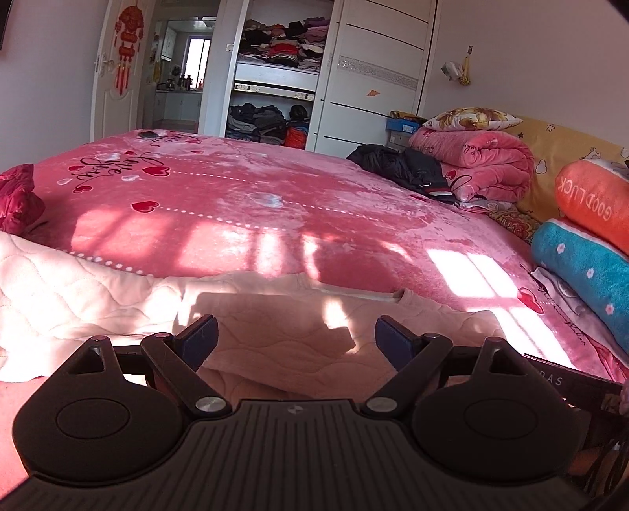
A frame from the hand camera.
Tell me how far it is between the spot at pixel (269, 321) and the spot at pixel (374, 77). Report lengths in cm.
236.9 cm
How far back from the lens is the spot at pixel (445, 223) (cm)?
72.3 cm
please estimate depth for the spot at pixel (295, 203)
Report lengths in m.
0.610 m
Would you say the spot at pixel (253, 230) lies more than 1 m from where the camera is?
nope
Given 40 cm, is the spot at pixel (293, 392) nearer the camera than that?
yep
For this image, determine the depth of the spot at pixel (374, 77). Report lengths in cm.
202.8 cm
